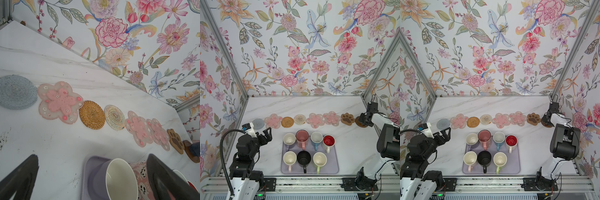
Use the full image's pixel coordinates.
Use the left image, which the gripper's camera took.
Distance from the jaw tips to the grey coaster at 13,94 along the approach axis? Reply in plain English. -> Still 215 mm.
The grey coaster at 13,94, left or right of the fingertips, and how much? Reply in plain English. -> 209 mm left.
